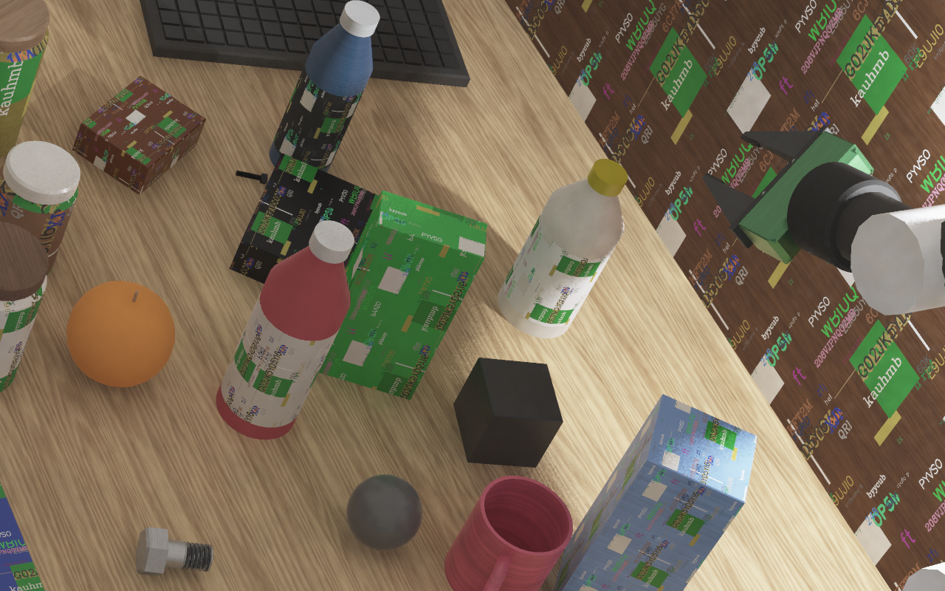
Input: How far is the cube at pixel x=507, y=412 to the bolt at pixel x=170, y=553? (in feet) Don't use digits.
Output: One foot
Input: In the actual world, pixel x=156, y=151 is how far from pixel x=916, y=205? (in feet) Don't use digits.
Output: Two feet
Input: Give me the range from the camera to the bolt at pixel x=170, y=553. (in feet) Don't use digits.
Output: Five feet
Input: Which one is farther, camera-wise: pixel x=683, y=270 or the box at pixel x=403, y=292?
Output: Pixel x=683, y=270
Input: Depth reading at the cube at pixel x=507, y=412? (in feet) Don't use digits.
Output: Six feet
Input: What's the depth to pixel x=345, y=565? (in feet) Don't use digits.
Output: Six feet
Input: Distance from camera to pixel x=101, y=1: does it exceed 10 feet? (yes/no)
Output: No
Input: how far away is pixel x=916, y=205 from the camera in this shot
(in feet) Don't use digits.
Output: Six feet
